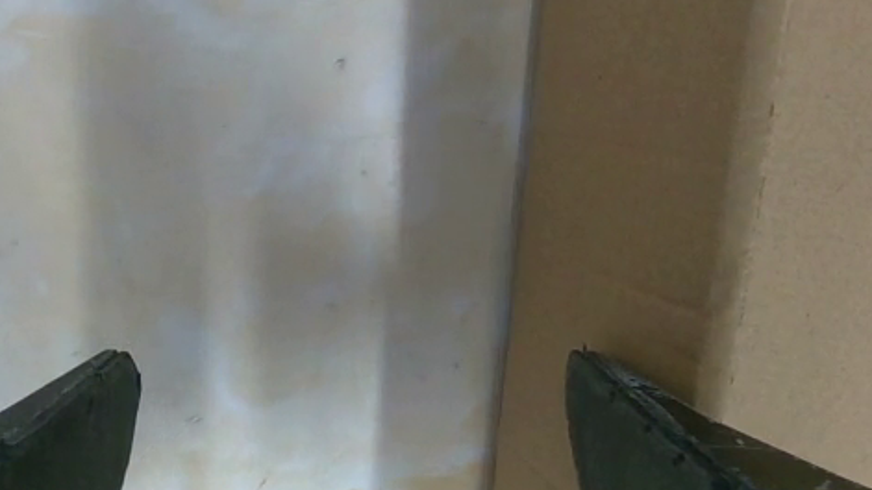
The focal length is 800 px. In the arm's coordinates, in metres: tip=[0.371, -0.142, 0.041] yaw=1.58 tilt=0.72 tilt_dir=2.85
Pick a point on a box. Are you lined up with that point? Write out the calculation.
Box: at (819, 233)
Spot straight below the gripper: (318, 336)
Error right in the image ≈ 0.065 m
Error up in the image ≈ 0.029 m
Image right, in the arm's axes = (cos(yaw), sin(yaw)) = (cos(1.58), sin(1.58)) = (-0.009, 1.000)
Image up, in the arm's axes = (-sin(yaw), cos(yaw)) = (-1.000, -0.009)
Move = error right × image right + error up × image up = 0.065 × (-0.009, 1.000) + 0.029 × (-1.000, -0.009) = (-0.030, 0.065) m
Target = tip + move = (0.371, -0.142) + (-0.030, 0.065) = (0.341, -0.077) m
Length of the move = √((-0.030)² + 0.065²) = 0.072 m
Lined up (within 0.02 m)? 0.072 ≥ 0.02, so no
